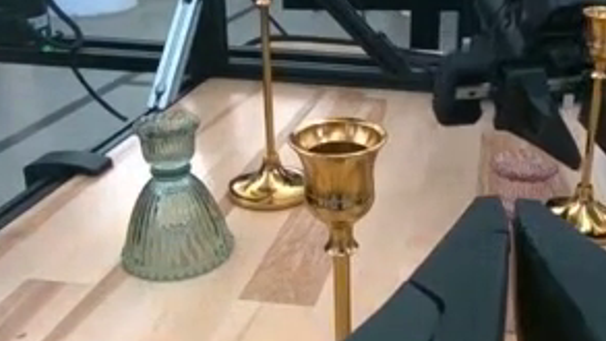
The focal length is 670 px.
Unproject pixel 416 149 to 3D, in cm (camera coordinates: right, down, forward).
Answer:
(10.3, -1.8, 59.8)

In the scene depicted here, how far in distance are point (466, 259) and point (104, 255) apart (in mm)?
417

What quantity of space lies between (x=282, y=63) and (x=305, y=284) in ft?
1.40

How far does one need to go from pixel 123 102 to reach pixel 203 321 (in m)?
0.46

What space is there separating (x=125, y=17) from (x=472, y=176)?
11.168 feet

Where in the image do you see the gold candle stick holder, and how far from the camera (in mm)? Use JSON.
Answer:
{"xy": [592, 127], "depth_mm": 442}

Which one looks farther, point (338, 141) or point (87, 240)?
point (87, 240)

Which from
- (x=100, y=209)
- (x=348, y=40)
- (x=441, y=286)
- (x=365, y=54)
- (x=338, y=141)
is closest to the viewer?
(x=441, y=286)

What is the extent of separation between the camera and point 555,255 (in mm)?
78

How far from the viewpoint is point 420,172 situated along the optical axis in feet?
1.83

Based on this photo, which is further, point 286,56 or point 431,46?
point 431,46

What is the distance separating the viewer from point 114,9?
3.72 meters

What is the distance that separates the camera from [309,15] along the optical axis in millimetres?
1047

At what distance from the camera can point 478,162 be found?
570 millimetres

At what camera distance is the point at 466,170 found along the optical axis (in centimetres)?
55.8

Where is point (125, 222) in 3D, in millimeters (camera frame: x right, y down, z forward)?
(-119, 34, 507)

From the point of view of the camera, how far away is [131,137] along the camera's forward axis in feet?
2.10

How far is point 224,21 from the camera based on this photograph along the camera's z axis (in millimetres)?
785
